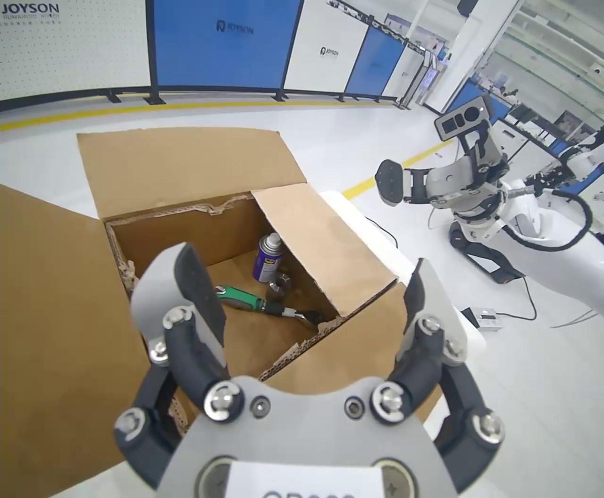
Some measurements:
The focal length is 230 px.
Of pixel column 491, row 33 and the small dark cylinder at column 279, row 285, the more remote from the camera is pixel column 491, row 33.
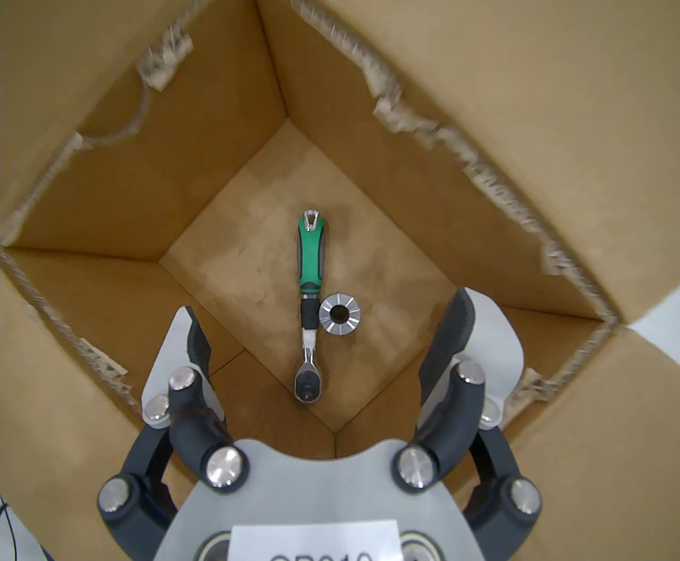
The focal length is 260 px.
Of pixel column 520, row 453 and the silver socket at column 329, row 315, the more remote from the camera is the silver socket at column 329, row 315.
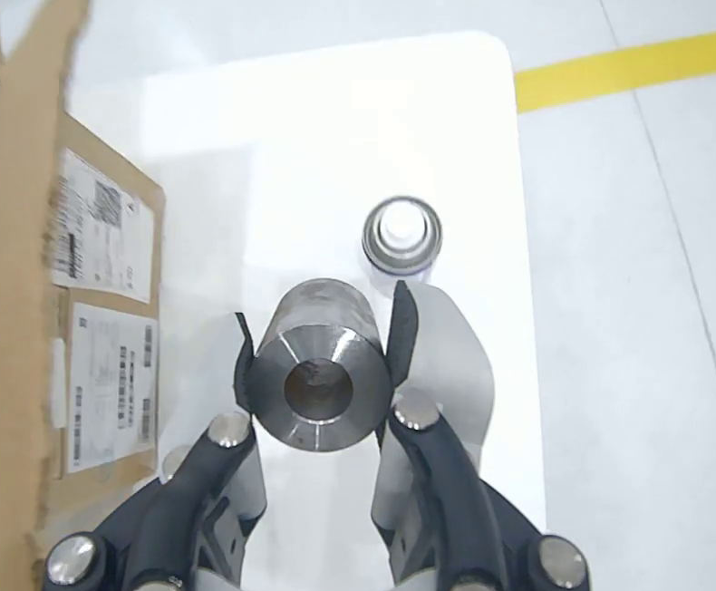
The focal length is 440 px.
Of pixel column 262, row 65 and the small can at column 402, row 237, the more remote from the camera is pixel column 262, row 65.
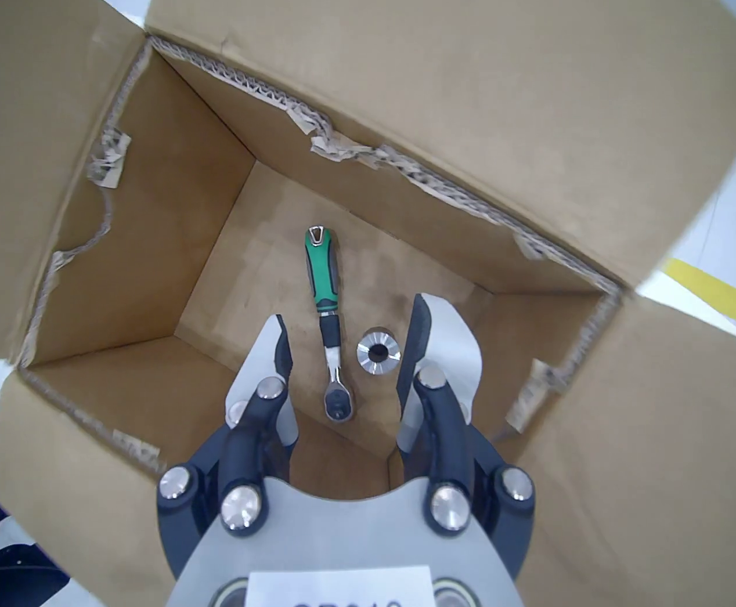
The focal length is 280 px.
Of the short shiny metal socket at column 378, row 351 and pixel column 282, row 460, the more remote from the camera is the short shiny metal socket at column 378, row 351.
